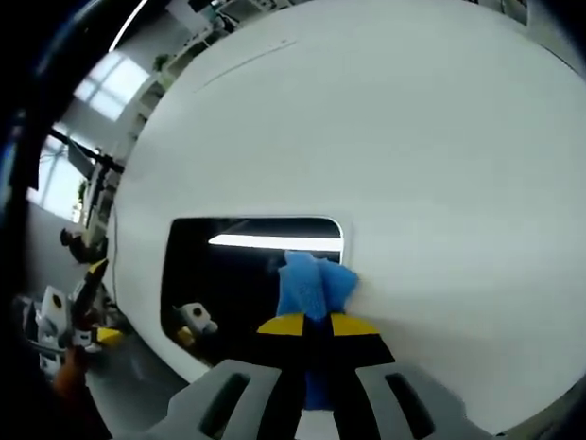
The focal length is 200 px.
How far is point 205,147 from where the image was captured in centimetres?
26.7

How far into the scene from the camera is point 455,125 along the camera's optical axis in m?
0.12

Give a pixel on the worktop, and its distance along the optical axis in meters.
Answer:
(420, 134), 0.136 meters

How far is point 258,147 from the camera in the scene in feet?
0.69

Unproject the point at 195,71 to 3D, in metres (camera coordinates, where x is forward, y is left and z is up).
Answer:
(0.552, 0.398, 0.580)

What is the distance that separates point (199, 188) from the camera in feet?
0.78

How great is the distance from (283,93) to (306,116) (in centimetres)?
7.3

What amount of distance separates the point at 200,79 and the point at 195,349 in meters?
0.66

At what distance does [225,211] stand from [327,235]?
0.382ft

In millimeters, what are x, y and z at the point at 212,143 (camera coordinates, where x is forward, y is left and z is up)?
(262, 120, 112)

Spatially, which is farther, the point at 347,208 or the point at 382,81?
the point at 382,81

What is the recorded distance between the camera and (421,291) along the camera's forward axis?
0.353ft

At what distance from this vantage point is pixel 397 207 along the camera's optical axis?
13.1cm

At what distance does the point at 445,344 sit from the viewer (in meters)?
0.09

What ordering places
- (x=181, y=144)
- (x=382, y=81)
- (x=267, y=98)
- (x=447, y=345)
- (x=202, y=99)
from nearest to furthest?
(x=447, y=345), (x=382, y=81), (x=267, y=98), (x=181, y=144), (x=202, y=99)

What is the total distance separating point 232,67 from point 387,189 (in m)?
0.47

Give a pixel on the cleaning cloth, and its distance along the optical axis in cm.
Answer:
[314, 284], 10.7 cm

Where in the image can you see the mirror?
(231, 276)

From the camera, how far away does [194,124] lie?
323 mm
